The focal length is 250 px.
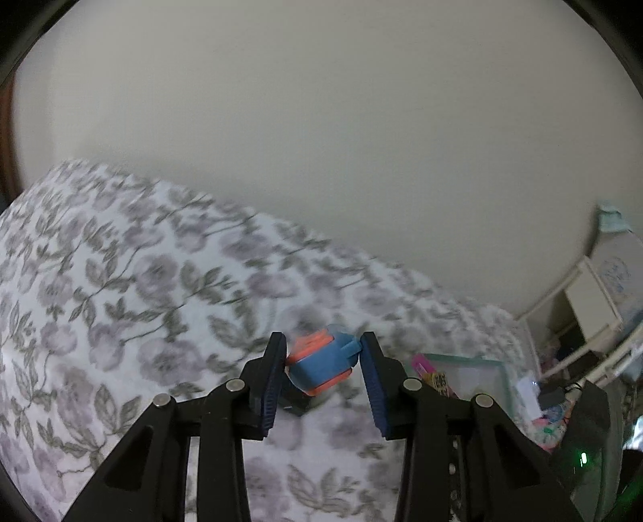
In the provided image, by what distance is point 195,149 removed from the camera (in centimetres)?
34.7

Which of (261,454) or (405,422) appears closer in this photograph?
(405,422)

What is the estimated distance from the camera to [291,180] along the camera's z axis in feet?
1.243

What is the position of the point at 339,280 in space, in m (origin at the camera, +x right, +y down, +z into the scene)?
(0.028, 0.007, 0.368)

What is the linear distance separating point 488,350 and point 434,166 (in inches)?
14.23

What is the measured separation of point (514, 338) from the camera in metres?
0.457

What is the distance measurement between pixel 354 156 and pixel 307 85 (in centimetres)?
13.3

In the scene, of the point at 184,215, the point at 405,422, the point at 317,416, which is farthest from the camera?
the point at 184,215

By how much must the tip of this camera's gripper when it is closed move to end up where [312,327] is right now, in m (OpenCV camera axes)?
(-0.009, 0.029, 0.170)

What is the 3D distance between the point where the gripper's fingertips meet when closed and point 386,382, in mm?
56

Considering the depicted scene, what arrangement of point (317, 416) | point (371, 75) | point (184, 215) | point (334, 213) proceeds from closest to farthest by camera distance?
point (317, 416), point (371, 75), point (184, 215), point (334, 213)

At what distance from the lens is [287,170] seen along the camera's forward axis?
14.48 inches

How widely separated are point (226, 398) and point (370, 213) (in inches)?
15.03

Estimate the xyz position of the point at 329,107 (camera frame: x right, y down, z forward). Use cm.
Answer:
(1.3, -24.3, 29.6)

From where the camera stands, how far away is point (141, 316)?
0.740ft

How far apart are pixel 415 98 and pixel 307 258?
296 mm

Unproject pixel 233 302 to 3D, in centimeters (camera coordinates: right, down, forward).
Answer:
(-10.4, 3.1, 28.3)

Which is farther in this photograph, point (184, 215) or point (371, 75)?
point (184, 215)

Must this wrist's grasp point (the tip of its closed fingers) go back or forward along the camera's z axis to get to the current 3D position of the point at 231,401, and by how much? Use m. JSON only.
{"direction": "back", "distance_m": 0.063}

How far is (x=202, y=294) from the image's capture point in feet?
0.899

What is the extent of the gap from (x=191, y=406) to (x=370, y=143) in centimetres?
37.3

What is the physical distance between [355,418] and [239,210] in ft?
1.159

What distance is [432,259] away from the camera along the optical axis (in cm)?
44.7

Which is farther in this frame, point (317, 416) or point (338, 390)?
point (338, 390)

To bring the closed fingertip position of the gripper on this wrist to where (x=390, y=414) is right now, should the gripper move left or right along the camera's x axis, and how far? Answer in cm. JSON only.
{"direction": "right", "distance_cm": 2.2}

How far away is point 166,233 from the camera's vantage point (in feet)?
1.007

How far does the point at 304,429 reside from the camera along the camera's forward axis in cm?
21.8
